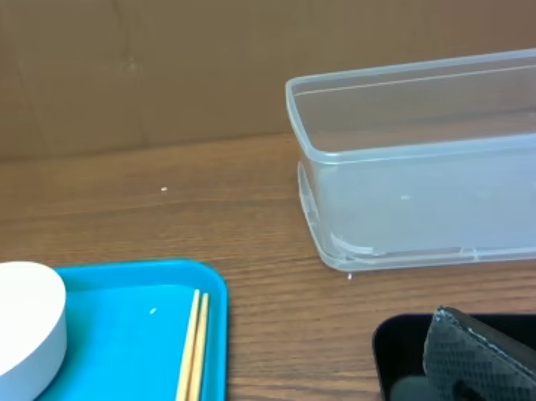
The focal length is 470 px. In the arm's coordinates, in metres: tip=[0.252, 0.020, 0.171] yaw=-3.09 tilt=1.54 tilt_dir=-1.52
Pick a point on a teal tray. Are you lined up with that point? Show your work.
Teal tray: at (127, 310)
Going straight down, the gripper lands: below the picture
Offset right in the picture ≈ -0.085 m
Offset up in the picture ≈ 0.204 m
Picture right, in the arm's axes = (cos(yaw), sin(yaw)) = (cos(-3.09), sin(-3.09)) = (-0.999, -0.052)
Picture up, in the arm's axes = (-sin(yaw), cos(yaw)) = (0.052, -0.999)
Move = offset right · picture right + offset up · picture up = -0.085 · (-0.999, -0.052) + 0.204 · (0.052, -0.999) = (0.096, -0.199) m
New position = tip + move = (0.252, 0.020) + (0.096, -0.199) = (0.348, -0.179) m
Distance to move = √(0.096² + (-0.199)²) = 0.221 m
Lined up (within 0.02 m)? 0.221 ≥ 0.02, so no
